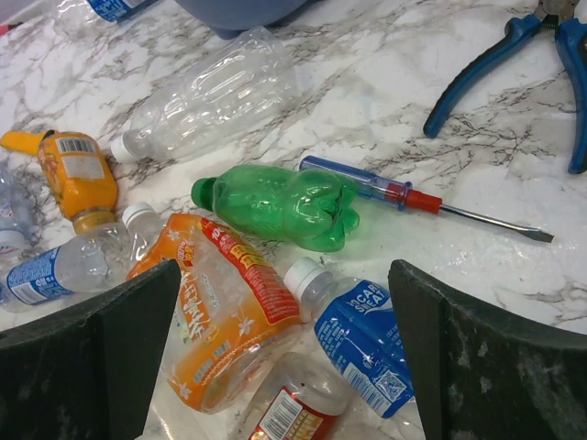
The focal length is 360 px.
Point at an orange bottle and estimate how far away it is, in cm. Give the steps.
Pixel: (83, 183)
Edges: (49, 186), (98, 144)
Apparent size = √((98 − 49)² + (186 − 144)²) = 65 px
Actual size ≈ 6.9 cm
Distance from the camera = focal length × actual size / apparent size = 360 × 6.9 / 65 = 38.2 cm
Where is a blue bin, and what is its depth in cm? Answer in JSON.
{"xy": [229, 17], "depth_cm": 35.0}
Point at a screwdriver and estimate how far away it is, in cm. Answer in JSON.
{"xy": [396, 192], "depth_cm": 27.2}
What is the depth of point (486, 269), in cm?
25.5
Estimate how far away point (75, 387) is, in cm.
8.1
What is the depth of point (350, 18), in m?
0.343
